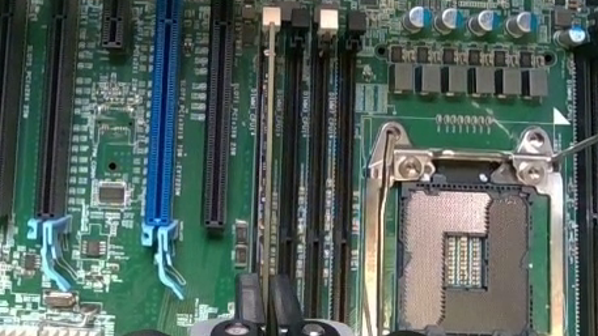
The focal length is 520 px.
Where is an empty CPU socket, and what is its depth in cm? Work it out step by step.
Location: (463, 256)
Edge pixels: (404, 260), (525, 266)
Apparent size = √((525 - 404)² + (266 - 260)²) = 121 px
Real size ≈ 4.7 cm
Depth = focal length × real size / apparent size = 520 × 4.7 / 121 = 20.2 cm
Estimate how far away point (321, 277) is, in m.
0.193
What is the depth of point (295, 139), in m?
0.198
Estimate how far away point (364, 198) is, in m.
0.196
